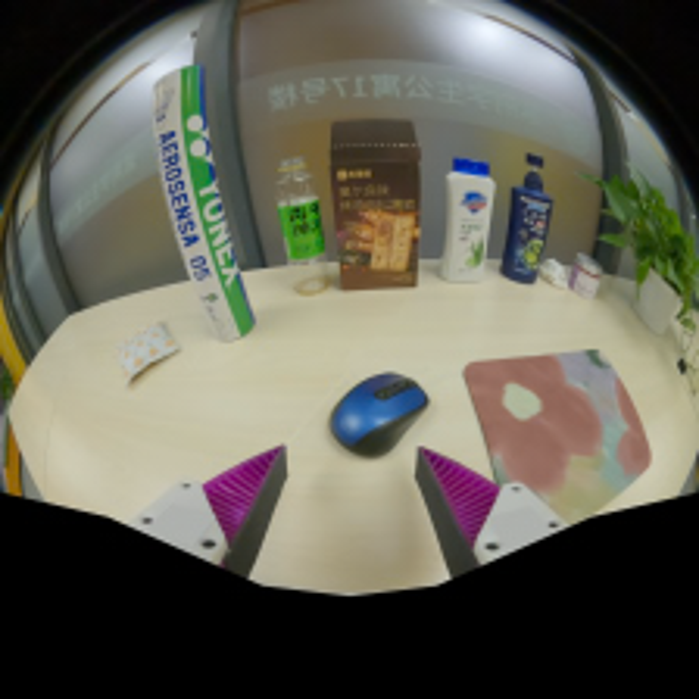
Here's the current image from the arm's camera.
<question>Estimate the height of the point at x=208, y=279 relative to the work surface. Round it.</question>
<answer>Its height is 10 cm.</answer>
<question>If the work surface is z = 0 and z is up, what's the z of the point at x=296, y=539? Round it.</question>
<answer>Its height is 0 cm.</answer>
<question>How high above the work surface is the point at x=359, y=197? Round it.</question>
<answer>Its height is 15 cm.</answer>
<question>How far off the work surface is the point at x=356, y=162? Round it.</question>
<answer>It's 20 cm up.</answer>
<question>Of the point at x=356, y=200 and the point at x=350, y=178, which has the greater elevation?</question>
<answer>It's the point at x=350, y=178.</answer>
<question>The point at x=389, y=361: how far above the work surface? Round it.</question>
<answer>Its height is 0 cm.</answer>
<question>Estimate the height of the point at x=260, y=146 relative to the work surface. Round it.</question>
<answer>It's 25 cm up.</answer>
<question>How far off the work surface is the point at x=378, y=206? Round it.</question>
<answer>It's 13 cm up.</answer>
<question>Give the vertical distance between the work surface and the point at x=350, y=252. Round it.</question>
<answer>Its height is 7 cm.</answer>
